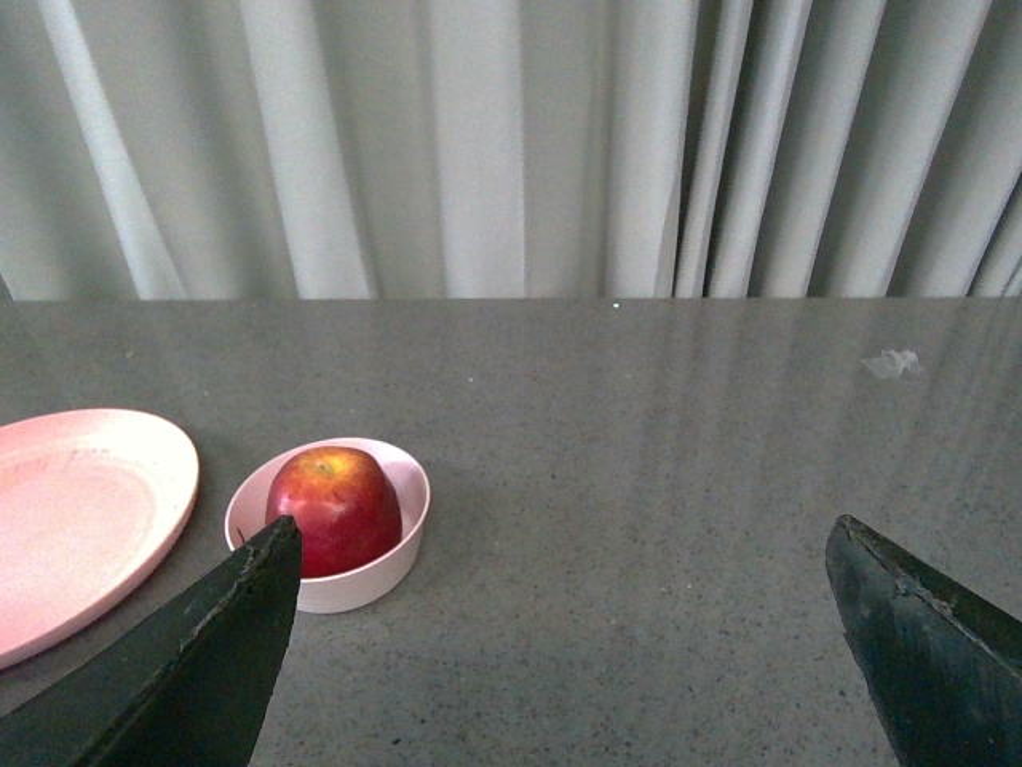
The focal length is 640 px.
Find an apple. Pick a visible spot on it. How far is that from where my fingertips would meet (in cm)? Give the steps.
Where the fingertips would meet: pixel (561, 534), depth ~ 10.0 cm
Apple: pixel (339, 496), depth ~ 34.9 cm
Forward = object depth - fingertip depth = 34.9 - 10.0 = 24.9 cm
Right of the fingertips ~ -10.2 cm
Down from the fingertips ~ 3.5 cm
Total distance = sqrt(forward**2 + right**2 + down**2) = sqrt(24.9**2 + (-10.2)**2 + 3.5**2) = 27.1 cm
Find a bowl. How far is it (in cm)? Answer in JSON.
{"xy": [342, 592], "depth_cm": 35.7}
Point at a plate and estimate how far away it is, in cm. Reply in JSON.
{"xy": [98, 483], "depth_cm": 45.8}
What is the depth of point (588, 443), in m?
0.501
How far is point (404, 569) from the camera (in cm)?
38.3
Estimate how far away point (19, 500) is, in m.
0.442
